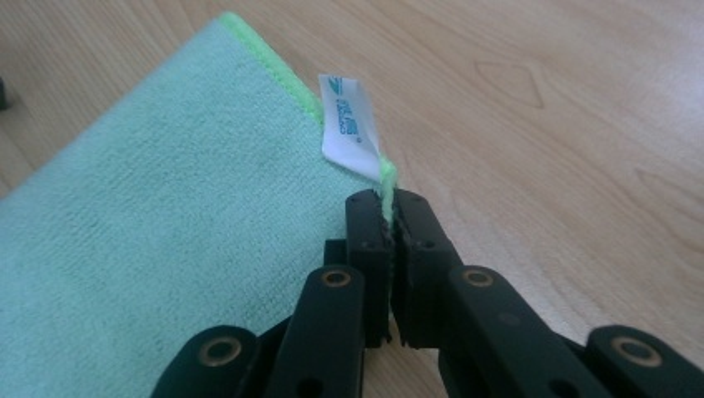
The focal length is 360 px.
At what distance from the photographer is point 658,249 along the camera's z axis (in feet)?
0.369

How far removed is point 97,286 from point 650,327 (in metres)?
0.157

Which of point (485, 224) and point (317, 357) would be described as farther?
point (485, 224)

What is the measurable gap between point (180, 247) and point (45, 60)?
141 mm

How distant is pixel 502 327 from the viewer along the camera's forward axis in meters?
0.056

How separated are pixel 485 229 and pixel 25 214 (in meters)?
0.145

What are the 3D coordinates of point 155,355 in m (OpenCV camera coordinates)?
(-0.050, 0.040, 0.091)

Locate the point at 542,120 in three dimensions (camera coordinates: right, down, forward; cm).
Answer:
(7.1, -2.9, 13.3)

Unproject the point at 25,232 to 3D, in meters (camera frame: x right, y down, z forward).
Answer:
(-0.097, 0.010, 0.106)

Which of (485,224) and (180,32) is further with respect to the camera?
(180,32)

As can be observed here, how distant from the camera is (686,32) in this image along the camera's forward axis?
5.58 inches

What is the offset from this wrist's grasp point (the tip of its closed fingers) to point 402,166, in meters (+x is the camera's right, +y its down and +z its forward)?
(0.010, -0.018, 0.018)

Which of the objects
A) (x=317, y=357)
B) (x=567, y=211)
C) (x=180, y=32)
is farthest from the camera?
(x=180, y=32)

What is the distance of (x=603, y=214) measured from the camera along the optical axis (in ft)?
0.387

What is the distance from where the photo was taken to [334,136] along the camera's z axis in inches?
4.37

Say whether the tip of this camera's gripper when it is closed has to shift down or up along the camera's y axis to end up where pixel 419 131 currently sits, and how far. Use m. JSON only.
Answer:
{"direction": "up", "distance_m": 0.032}

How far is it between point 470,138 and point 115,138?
0.396 ft

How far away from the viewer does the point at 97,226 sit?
0.104 m

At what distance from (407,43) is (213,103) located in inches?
3.27

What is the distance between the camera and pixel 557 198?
0.121 metres

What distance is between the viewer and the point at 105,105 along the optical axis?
154 mm

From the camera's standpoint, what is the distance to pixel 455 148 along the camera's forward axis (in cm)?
13.2

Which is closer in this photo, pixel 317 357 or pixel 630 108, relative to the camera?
pixel 317 357

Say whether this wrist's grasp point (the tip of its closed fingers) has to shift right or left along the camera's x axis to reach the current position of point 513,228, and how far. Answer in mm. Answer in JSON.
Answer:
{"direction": "right", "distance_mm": 45}

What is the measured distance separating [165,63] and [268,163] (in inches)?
3.15

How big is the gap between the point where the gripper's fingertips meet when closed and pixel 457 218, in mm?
29

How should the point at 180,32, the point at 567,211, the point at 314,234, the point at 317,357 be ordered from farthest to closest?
the point at 180,32 → the point at 567,211 → the point at 314,234 → the point at 317,357
